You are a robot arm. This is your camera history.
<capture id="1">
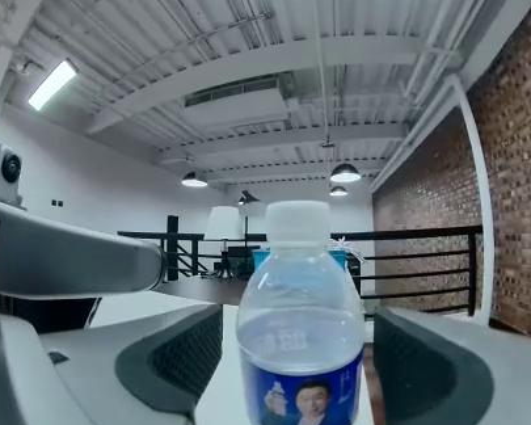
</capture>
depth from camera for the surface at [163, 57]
5.9 ft
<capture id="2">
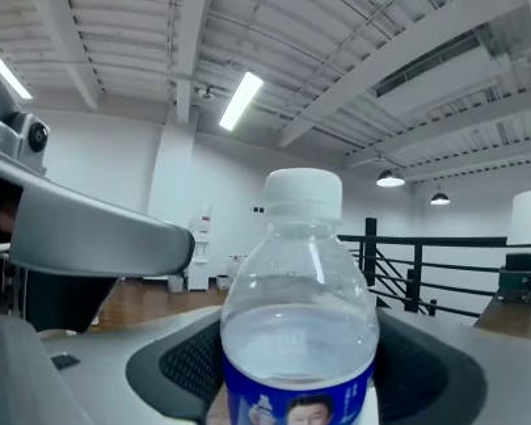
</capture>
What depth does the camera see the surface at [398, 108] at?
6.3 ft
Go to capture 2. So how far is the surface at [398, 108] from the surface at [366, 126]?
3.3 ft
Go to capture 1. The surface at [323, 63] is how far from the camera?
5.0 ft
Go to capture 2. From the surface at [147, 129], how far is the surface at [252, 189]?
6.6 ft
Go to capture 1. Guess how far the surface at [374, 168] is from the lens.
13.9 ft
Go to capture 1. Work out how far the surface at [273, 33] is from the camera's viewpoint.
5.1 ft
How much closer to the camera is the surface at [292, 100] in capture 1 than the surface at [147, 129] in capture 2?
2.3 ft
